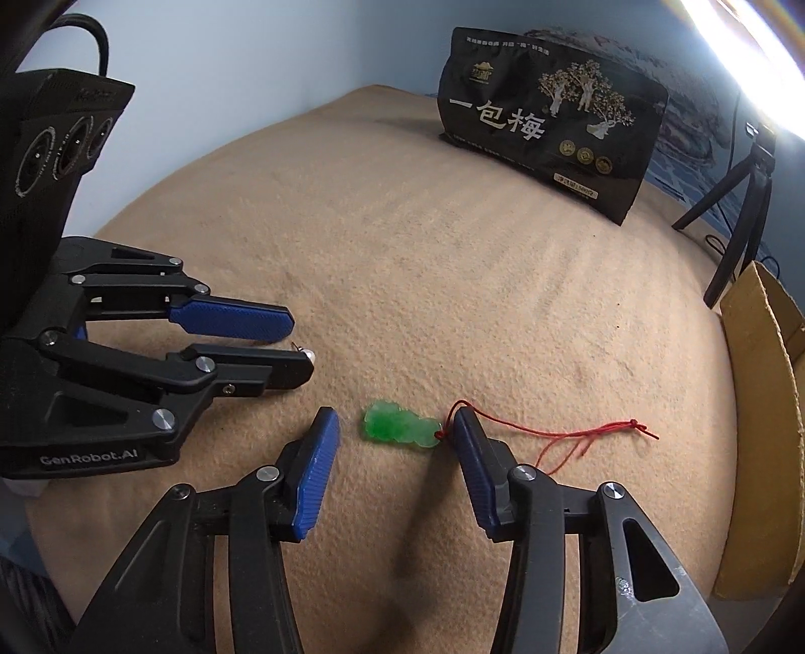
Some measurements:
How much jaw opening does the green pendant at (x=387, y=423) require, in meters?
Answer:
about 0.014 meters
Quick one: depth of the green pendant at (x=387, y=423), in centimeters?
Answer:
about 12.1 centimeters
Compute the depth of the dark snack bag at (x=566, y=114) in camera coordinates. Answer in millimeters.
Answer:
about 203 millimeters
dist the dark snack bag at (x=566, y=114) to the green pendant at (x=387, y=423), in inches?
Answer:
about 11.9 inches
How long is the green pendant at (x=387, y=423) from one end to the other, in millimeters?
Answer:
about 31 millimeters
